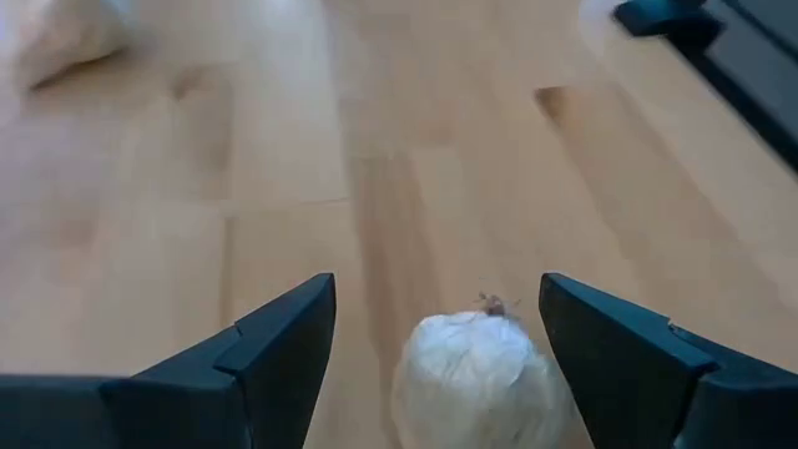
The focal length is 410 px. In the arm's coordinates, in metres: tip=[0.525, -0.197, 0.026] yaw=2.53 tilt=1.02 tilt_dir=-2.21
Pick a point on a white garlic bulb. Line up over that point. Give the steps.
White garlic bulb: pixel (474, 387)
Going straight down, the gripper lands at: (432, 330)
Gap right in the image ≈ 0.005 m
Gap up in the image ≈ -0.027 m
Image right, in the arm's axes = (cos(yaw), sin(yaw)) = (cos(2.53), sin(2.53)) = (-0.819, 0.574)
Image up, in the arm's axes = (-sin(yaw), cos(yaw)) = (-0.574, -0.819)
Move = gap right × image right + gap up × image up = 0.005 × (-0.819, 0.574) + (-0.027) × (-0.574, -0.819) = (0.011, 0.025) m
New position = tip + move = (0.525, -0.197) + (0.011, 0.025) = (0.536, -0.172) m
Distance to move = √(0.011² + 0.025²) = 0.027 m
Lined up before moving (within 0.02 m)? 0.027 ≥ 0.02, so no
